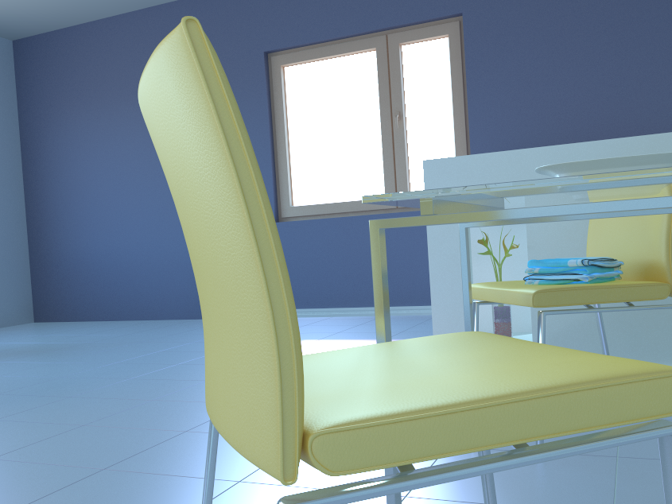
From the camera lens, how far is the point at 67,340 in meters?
4.61

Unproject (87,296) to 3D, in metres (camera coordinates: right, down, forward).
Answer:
(-2.13, 0.38, 5.96)

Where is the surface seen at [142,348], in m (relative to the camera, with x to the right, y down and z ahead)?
(-1.10, 0.55, 3.97)

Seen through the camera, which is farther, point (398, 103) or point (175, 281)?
point (175, 281)

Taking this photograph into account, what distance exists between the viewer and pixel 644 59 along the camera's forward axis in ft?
14.0

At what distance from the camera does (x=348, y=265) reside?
5033 mm

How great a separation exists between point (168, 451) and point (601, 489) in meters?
1.07

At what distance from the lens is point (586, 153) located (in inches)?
91.8

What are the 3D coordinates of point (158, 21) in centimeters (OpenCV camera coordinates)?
(-140, -182, 558)

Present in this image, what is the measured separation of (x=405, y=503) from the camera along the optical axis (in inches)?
54.5

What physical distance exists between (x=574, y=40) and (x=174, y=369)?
123 inches

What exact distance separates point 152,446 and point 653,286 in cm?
137

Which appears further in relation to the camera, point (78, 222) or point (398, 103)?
point (78, 222)

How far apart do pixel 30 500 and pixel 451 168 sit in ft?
5.52

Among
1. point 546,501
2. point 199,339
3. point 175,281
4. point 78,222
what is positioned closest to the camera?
point 546,501

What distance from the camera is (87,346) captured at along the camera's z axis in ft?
13.8

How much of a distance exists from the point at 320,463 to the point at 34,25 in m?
6.17

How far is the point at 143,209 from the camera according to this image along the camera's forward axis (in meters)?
5.70

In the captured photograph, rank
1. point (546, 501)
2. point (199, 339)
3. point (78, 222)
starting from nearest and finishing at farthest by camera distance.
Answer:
1. point (546, 501)
2. point (199, 339)
3. point (78, 222)

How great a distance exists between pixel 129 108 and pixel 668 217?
4791 mm

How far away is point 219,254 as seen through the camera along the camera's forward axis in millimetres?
619

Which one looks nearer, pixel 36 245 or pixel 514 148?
pixel 514 148

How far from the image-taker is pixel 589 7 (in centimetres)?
437
